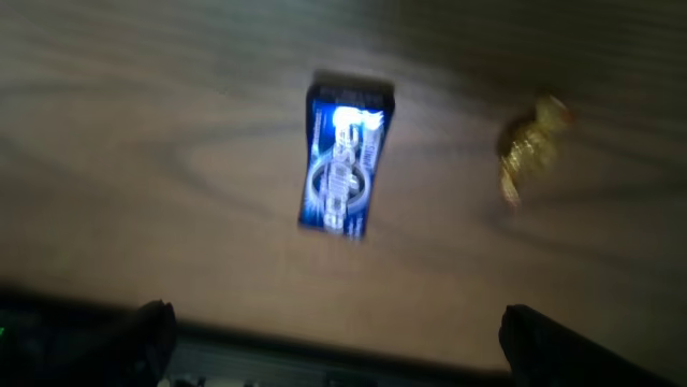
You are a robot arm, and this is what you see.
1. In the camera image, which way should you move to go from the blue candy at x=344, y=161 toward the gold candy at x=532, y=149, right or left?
Right.
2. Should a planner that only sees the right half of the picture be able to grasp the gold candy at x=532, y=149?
Yes.
